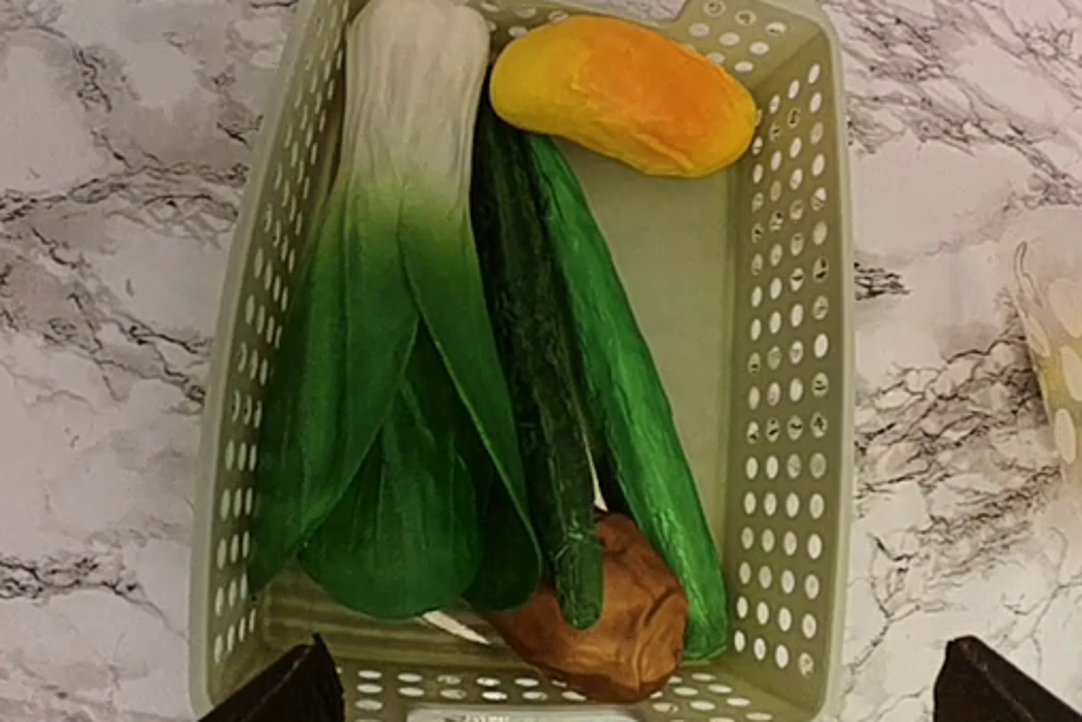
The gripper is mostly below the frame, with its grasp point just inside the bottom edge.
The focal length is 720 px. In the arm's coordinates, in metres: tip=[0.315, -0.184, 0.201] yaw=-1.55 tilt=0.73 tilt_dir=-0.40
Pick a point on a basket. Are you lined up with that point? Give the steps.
Basket: pixel (735, 260)
Spot straight below the gripper: (492, 573)
Offset right in the image ≈ 0.119 m
Offset up in the image ≈ 0.130 m
Image right, in the arm's axes = (cos(yaw), sin(yaw)) = (cos(-1.55), sin(-1.55)) = (0.021, -1.000)
Image up, in the arm's axes = (-sin(yaw), cos(yaw)) = (1.000, 0.021)
Move = offset right · image right + offset up · image up = 0.119 · (0.021, -1.000) + 0.130 · (1.000, 0.021) = (0.132, -0.116) m
Goal = tip + move = (0.315, -0.184) + (0.132, -0.116) = (0.447, -0.300) m
Distance to move = √(0.132² + (-0.116)²) = 0.176 m
Lined up (within 0.02 m)? 0.176 ≥ 0.02, so no
